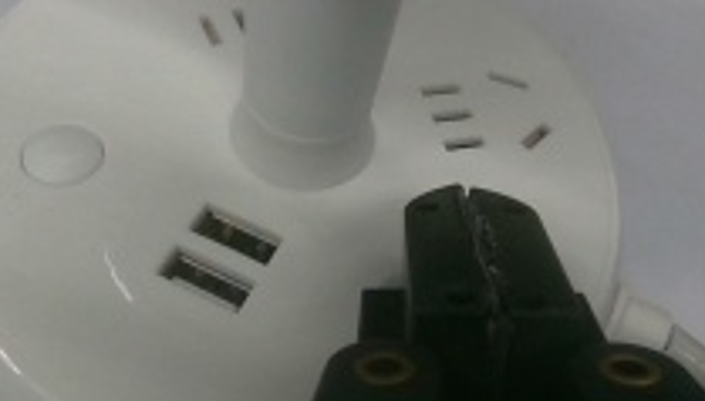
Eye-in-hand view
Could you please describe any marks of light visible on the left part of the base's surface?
There are thin, bright streaks that look like reflected light.
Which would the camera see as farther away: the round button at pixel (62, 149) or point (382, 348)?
The round button at pixel (62, 149)
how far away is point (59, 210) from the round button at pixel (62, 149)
1.1 centimeters
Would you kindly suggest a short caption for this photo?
Gripper above a white power hub
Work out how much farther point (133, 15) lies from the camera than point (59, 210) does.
2.5 centimeters
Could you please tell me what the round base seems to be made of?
It seems to be made of smooth plastic.
